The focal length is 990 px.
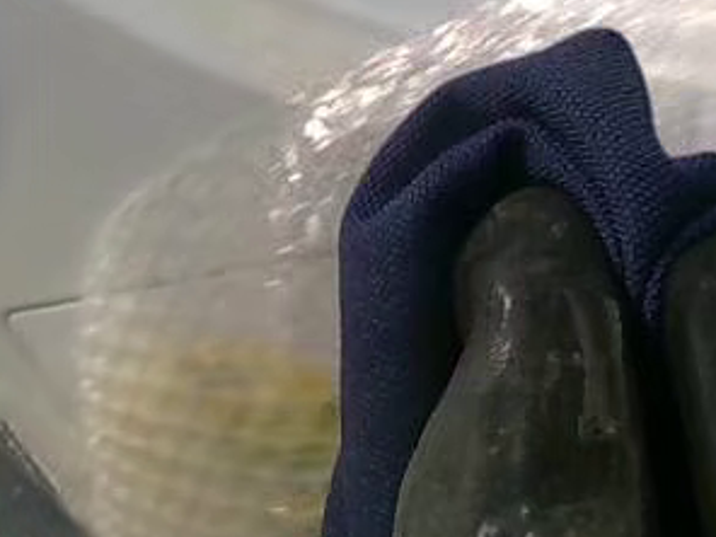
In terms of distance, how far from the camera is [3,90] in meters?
0.227

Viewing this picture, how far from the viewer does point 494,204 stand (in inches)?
3.75

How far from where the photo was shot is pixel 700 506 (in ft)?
0.207

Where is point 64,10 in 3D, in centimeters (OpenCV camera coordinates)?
(-6.1, -5.4, 21.2)

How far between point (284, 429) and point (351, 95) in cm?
8.6

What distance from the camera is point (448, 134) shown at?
0.103 m

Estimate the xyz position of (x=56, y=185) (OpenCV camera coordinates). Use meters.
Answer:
(-0.067, -0.020, 0.235)

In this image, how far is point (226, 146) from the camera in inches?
8.49

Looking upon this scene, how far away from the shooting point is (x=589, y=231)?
0.278 ft

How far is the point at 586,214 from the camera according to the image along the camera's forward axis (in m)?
0.088

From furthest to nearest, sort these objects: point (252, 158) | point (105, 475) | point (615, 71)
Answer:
point (105, 475), point (252, 158), point (615, 71)

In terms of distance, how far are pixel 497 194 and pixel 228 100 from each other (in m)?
0.126

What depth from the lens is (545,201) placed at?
0.294 feet

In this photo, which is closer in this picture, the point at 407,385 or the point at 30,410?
the point at 407,385

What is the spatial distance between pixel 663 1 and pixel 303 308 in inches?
4.11

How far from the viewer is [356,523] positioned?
106mm

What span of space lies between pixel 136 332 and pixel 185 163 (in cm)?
4.6

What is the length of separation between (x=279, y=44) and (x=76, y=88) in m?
0.048

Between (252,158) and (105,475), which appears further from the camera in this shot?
(105,475)

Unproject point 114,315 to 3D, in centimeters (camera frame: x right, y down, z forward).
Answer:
(-5.5, 1.0, 24.4)

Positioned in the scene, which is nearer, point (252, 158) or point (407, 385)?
point (407, 385)

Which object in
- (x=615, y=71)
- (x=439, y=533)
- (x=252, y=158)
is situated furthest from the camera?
(x=252, y=158)

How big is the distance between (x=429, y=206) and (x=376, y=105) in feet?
0.349
